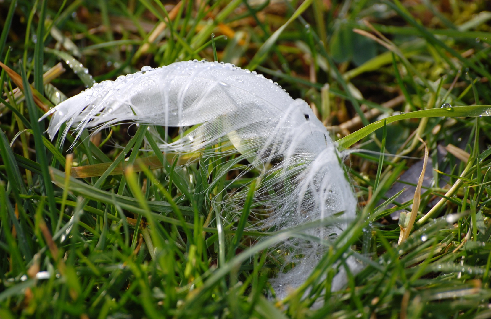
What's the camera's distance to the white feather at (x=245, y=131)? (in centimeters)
Approximately 10.7 cm
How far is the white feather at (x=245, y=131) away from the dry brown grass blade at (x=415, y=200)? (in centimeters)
Approximately 3.8 cm
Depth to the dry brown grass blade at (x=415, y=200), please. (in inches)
Approximately 4.0 in
